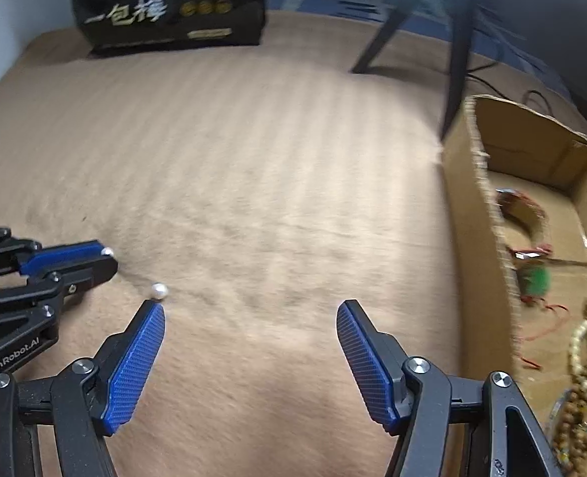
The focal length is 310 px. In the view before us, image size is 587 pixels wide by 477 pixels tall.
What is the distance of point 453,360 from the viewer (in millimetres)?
146

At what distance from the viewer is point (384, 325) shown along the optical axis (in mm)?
156

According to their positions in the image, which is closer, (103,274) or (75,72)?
(103,274)

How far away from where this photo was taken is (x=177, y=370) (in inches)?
5.51

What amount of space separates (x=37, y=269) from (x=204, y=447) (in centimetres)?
13.3

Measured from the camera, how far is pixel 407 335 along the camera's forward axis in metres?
0.153

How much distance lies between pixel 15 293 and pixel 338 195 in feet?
0.633

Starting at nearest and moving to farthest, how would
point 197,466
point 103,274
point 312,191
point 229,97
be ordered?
point 197,466, point 103,274, point 312,191, point 229,97

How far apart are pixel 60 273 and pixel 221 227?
0.099 m

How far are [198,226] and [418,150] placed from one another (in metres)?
0.173

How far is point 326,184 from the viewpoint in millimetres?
200

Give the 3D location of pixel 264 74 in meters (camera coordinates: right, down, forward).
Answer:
(-0.024, -0.155, 0.262)

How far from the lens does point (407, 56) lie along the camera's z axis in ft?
0.978

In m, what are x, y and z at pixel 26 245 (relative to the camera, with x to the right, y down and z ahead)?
(-0.152, 0.006, 0.128)

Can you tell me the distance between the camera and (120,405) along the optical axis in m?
0.064

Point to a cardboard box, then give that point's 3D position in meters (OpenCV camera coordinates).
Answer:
(476,210), at (0.096, -0.013, 0.140)

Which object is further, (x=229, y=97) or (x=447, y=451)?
(x=229, y=97)

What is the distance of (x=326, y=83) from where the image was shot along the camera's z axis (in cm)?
25.9
